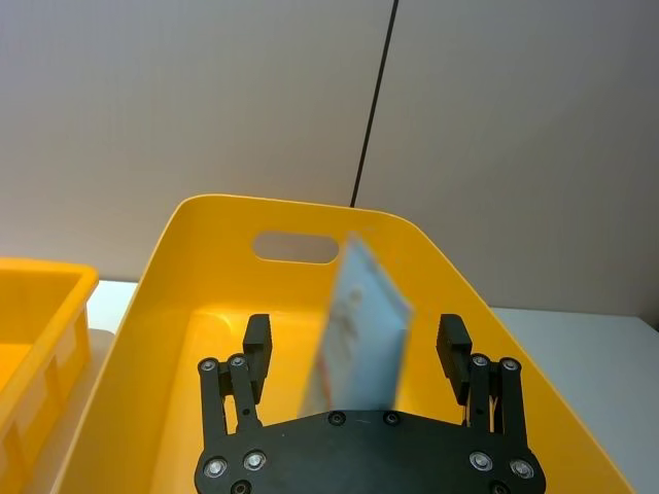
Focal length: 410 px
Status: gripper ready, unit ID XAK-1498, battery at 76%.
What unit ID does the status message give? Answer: XAK-1498
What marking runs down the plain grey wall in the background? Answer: A thin, dark, slightly slanted line runs down the wall.
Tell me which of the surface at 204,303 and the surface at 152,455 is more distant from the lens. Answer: The surface at 204,303.
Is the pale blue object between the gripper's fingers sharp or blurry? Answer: Blurry
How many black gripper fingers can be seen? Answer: Two
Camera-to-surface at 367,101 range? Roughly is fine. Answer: About 360 mm.
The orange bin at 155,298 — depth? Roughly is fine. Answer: About 245 mm.
